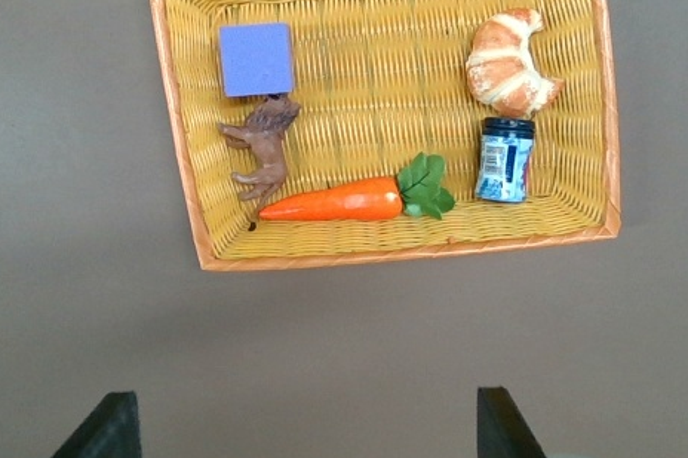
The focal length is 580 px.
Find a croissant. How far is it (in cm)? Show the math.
Pixel: (504, 82)
Edge pixels: (493, 17), (526, 115)
Size in the image = sqrt((526 - 493)^2 + (115 - 17)^2) = 103 px
True size: about 9.5 cm
Distance = focal length * true size / size in the image = 580 * 9.5 / 103 = 53.5 cm
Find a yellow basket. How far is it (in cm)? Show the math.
Pixel: (383, 12)
Edge pixels: (170, 121), (613, 74)
Size in the image = sqrt((613 - 170)^2 + (121 - 74)^2) = 445 px
True size: about 39.2 cm
Distance = focal length * true size / size in the image = 580 * 39.2 / 445 = 51.1 cm
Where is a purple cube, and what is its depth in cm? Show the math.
Pixel: (254, 49)
Edge pixels: (222, 62), (291, 57)
Size in the image = sqrt((291 - 222)^2 + (62 - 57)^2) = 69 px
True size: about 6.2 cm
Distance = focal length * true size / size in the image = 580 * 6.2 / 69 = 52.1 cm
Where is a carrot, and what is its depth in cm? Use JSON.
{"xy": [415, 193], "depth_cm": 55.0}
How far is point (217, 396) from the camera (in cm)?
61.2
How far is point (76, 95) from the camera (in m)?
0.580
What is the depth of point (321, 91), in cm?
56.9
